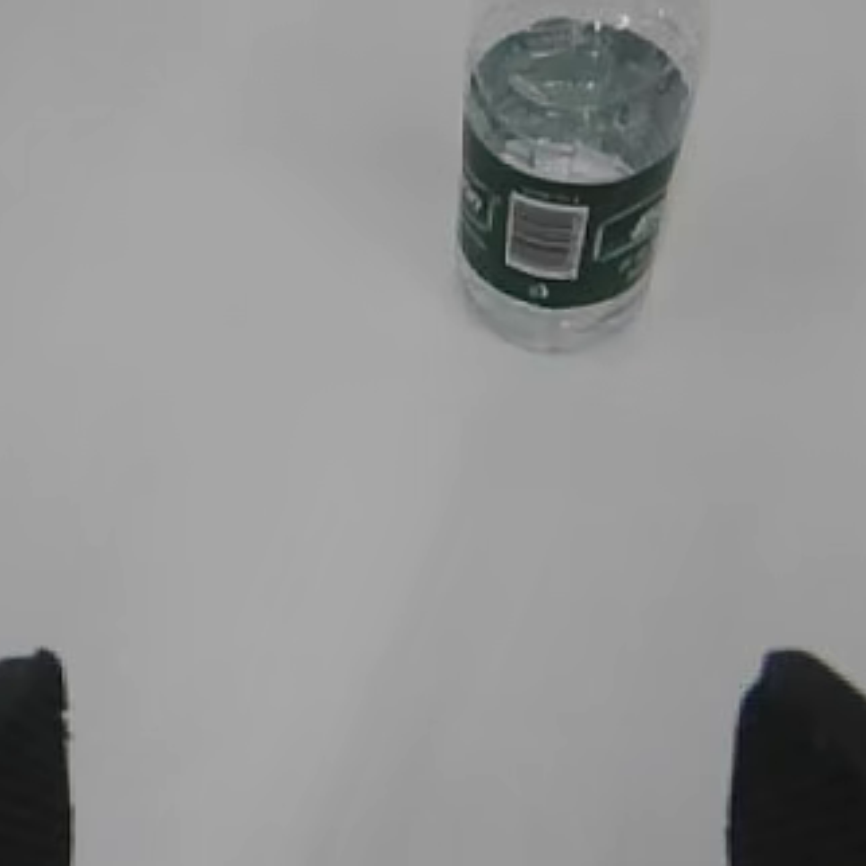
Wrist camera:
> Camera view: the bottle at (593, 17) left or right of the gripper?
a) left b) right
b
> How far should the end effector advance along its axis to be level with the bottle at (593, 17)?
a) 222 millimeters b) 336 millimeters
a
